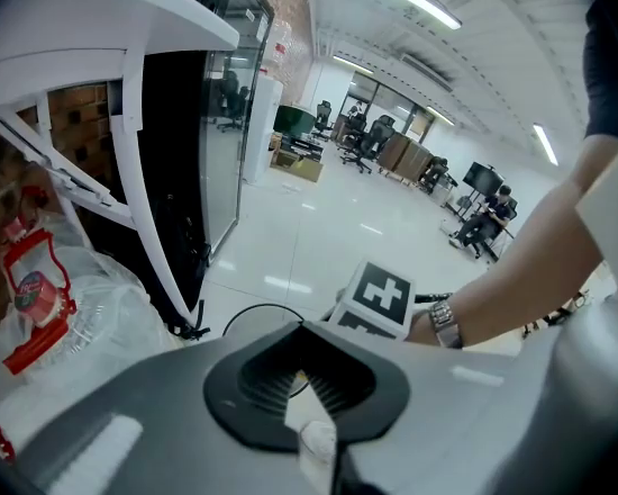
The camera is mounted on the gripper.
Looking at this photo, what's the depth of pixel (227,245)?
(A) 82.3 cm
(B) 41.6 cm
(A) 82.3 cm
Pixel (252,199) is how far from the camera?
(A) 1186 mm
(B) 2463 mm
(A) 1186 mm
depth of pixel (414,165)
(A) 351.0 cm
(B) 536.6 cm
(A) 351.0 cm
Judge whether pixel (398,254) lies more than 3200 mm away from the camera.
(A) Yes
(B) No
(B) No
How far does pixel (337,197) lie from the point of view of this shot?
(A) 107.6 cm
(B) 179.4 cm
(B) 179.4 cm
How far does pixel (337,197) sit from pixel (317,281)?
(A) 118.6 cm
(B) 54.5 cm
(A) 118.6 cm
